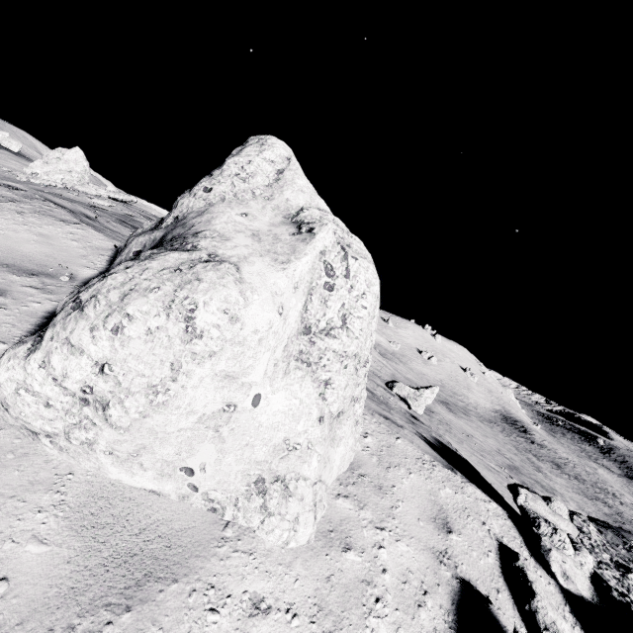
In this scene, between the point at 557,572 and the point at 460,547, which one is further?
the point at 557,572

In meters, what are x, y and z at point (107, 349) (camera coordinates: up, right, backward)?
(-0.15, -0.97, -1.47)

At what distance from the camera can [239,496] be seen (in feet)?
6.76

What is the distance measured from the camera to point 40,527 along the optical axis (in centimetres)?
155

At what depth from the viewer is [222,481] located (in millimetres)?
2006

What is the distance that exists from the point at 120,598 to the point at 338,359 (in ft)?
5.57

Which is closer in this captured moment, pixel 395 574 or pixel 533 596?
pixel 395 574

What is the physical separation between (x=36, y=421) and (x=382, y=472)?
2.93 meters

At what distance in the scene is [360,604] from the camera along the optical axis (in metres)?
2.05

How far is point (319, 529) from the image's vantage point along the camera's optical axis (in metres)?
2.33

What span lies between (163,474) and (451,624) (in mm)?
2331

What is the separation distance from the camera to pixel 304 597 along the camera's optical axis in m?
1.90

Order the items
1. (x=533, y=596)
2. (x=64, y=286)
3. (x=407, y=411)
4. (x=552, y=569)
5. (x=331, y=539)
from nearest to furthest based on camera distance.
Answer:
(x=331, y=539) < (x=533, y=596) < (x=552, y=569) < (x=64, y=286) < (x=407, y=411)

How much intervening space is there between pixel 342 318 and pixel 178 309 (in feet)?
3.81

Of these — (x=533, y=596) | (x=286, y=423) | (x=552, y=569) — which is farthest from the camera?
(x=552, y=569)

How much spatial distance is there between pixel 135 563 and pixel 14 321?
8.57 ft

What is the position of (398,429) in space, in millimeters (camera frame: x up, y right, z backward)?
(-1666, 1200, -4656)

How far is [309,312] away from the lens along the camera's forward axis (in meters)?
2.15

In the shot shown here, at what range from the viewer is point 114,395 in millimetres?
1524

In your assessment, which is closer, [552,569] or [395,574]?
[395,574]

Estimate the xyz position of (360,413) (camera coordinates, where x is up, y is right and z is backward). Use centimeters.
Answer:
(-96, 44, -313)

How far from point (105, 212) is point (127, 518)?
12518mm

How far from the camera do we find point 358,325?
2369mm
